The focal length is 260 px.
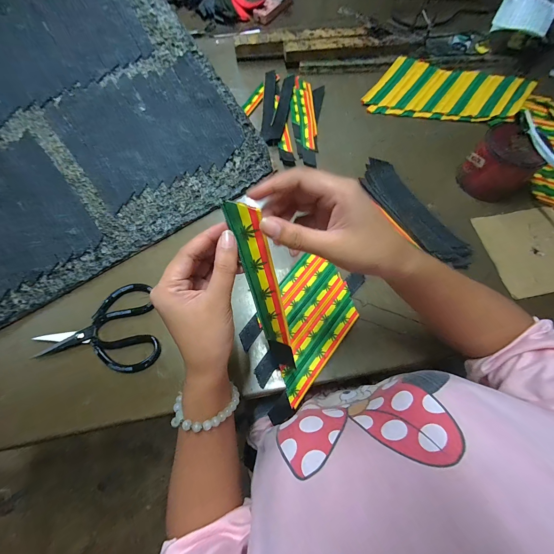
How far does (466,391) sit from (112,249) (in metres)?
0.518

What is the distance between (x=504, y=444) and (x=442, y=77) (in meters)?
0.785

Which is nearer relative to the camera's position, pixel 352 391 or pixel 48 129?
pixel 352 391

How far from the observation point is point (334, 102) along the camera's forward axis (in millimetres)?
602

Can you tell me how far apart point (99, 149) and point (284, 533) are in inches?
23.02

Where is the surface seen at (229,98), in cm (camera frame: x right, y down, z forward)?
(-9.4, -35.3, 52.4)

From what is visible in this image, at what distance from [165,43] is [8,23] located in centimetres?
26.1

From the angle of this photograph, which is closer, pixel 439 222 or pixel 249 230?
pixel 249 230

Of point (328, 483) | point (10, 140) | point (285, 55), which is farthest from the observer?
point (285, 55)

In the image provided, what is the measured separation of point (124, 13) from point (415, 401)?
2.621 ft

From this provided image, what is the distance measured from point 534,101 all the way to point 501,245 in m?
0.414

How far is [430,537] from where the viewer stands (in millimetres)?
151

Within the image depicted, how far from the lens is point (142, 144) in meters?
0.477

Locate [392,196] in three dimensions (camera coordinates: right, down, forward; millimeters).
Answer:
(213, -148, 487)

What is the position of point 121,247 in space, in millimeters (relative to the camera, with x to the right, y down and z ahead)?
(-266, -50, 451)

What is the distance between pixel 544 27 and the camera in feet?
1.882

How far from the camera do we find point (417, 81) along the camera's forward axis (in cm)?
62.1

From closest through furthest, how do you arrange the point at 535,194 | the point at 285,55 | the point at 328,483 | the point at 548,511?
the point at 548,511 < the point at 328,483 < the point at 535,194 < the point at 285,55

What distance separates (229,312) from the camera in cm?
21.6

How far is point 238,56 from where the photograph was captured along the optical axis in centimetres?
65.2

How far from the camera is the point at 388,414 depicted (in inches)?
9.94

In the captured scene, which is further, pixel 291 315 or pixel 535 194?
pixel 535 194

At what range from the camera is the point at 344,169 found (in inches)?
20.20
